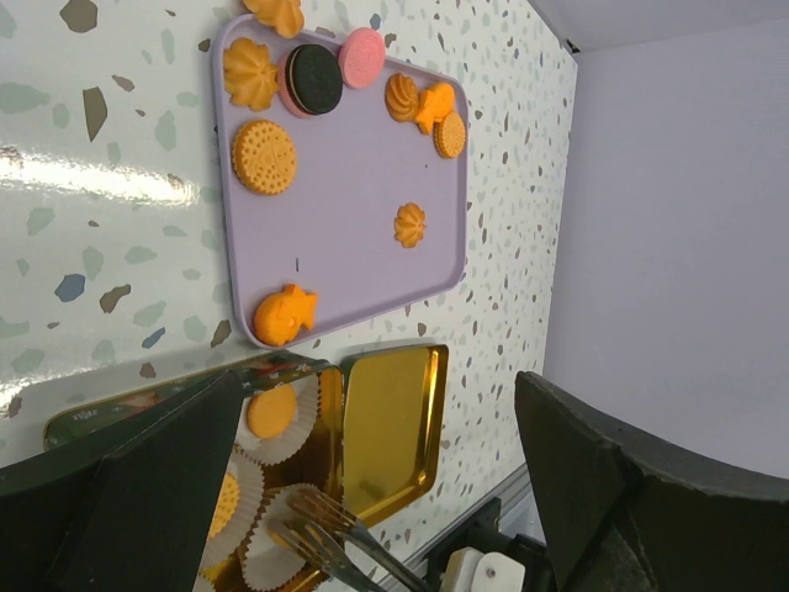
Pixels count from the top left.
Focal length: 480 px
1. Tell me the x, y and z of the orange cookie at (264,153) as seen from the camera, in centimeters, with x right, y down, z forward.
(-9.1, -9.6, 31.4)
